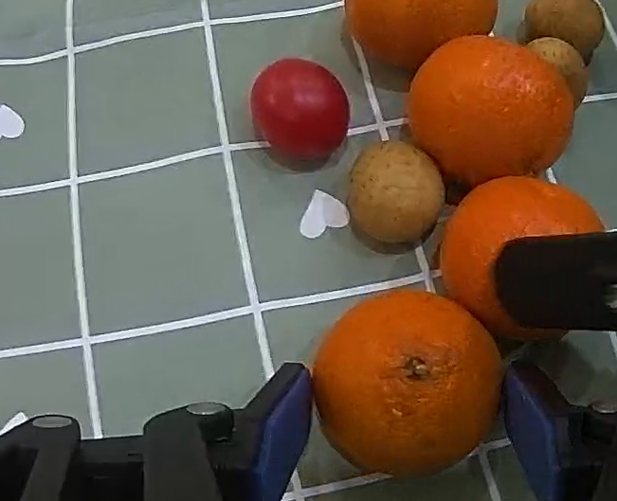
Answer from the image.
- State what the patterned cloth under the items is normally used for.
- Covering a table
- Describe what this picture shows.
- A gripper is positioned around an orange on a green cloth with white grid lines and hearts, with more oranges, small tan round fruits and a small red round fruit nearby.
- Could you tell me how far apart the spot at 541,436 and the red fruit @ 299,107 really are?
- approx. 114 mm
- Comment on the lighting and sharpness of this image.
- The lighting is somewhat dim, and the image is slightly soft but clear enough to make out the objects.
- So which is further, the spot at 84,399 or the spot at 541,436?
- the spot at 84,399
